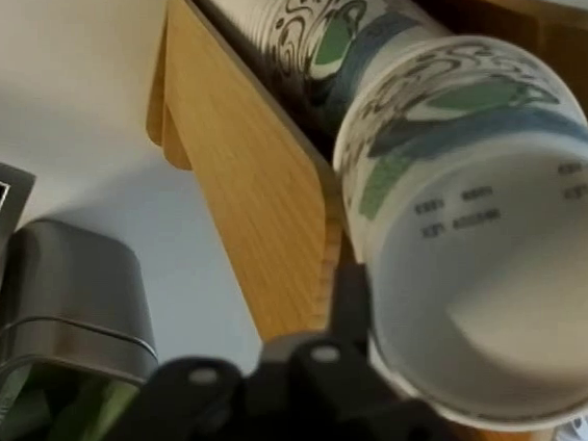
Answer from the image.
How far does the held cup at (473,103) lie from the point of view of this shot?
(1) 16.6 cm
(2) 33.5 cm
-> (1)
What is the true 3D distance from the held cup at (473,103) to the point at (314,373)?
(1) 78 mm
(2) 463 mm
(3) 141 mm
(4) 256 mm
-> (1)
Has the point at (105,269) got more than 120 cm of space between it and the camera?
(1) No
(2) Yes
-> (1)
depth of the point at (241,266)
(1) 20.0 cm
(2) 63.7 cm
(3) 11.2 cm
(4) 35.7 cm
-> (4)
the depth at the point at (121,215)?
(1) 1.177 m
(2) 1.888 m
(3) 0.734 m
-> (3)
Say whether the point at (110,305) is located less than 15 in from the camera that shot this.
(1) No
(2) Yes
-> (1)
